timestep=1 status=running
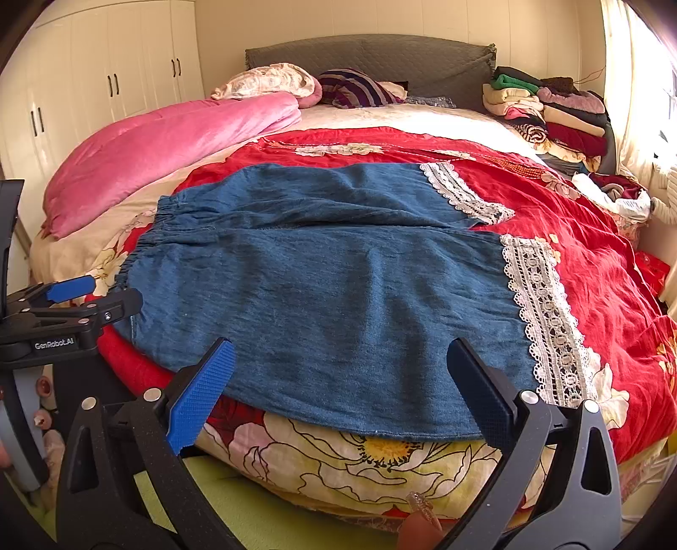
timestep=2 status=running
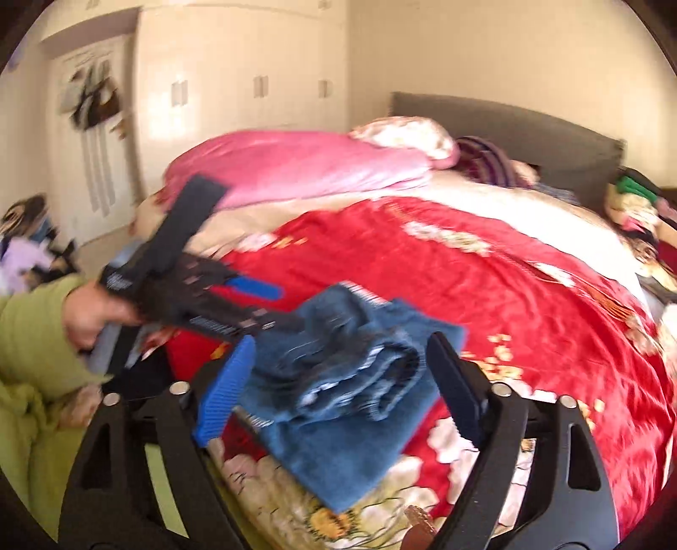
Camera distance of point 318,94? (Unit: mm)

about 2344 mm

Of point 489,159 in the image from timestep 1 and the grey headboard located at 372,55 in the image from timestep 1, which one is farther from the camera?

the grey headboard located at 372,55 in the image from timestep 1

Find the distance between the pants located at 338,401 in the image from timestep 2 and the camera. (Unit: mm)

about 201 mm

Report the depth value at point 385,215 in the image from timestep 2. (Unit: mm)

about 644 mm

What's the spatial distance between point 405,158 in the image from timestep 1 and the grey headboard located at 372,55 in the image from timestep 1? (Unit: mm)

about 1734 mm

